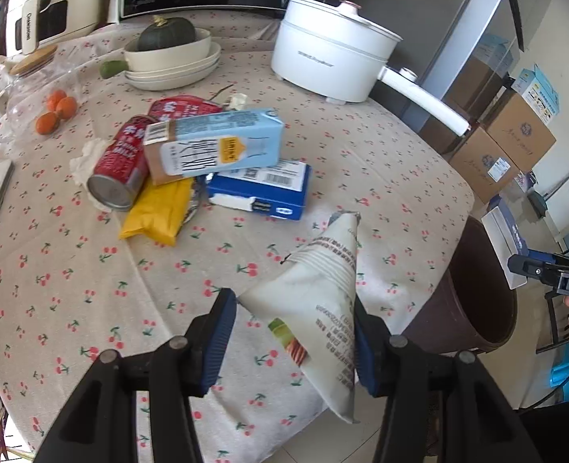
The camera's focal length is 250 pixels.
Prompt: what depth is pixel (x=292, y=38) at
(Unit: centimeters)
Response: It's roughly 33.6 centimeters from the lens.

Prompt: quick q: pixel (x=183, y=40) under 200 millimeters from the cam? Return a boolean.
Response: false

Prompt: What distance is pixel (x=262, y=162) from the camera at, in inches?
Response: That's 8.8 inches.

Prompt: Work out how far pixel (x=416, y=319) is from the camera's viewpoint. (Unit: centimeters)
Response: That's 36.0 centimeters.

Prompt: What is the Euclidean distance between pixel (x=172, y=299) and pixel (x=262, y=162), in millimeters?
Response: Around 144 millimeters.

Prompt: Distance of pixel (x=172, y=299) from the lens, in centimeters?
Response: Approximately 17.4 centimeters.

